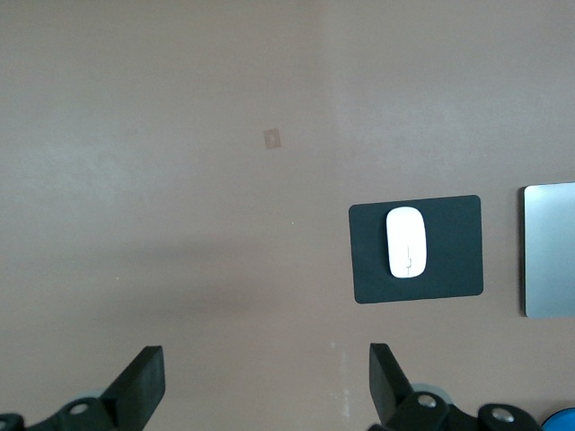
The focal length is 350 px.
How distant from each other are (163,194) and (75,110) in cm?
19.4

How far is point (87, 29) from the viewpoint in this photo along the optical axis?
1.764 ft

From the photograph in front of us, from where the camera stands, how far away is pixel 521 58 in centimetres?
51.8

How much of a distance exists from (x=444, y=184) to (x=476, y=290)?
0.18 metres

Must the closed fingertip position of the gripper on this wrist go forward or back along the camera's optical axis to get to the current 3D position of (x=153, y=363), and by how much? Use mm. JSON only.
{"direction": "back", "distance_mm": 26}

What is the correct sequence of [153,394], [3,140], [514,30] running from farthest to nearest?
1. [3,140]
2. [514,30]
3. [153,394]

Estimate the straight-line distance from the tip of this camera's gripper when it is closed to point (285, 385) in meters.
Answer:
0.48

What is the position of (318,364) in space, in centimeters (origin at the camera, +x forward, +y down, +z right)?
(58.3, 24.3, 4.7)

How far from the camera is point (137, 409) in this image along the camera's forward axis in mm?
125

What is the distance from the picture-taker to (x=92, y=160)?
560mm

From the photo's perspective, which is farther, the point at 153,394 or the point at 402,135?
the point at 402,135

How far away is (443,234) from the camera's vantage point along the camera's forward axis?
551 millimetres

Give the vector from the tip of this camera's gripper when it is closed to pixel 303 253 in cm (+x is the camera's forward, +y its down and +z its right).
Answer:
(39.9, -0.7, 3.1)

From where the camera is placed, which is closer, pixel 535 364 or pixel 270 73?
pixel 270 73

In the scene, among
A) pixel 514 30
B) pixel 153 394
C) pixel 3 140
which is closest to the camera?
pixel 153 394

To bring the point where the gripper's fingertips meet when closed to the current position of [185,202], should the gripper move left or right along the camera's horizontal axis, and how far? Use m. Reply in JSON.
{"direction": "left", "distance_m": 0.159}

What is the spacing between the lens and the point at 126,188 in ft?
1.85

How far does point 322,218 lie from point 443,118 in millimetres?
241

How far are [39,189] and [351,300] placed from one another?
0.55 metres

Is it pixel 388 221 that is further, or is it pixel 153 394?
pixel 388 221

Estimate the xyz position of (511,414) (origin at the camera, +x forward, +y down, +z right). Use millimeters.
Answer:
(93, 53, 60)

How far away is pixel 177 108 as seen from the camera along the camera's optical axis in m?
0.55

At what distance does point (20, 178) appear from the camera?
0.57m

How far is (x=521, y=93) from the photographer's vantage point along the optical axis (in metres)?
0.52

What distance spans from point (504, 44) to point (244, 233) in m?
0.49

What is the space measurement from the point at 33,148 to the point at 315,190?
0.46 meters

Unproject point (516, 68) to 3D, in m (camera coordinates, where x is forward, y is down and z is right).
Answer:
(0.520, -0.227, 0.340)
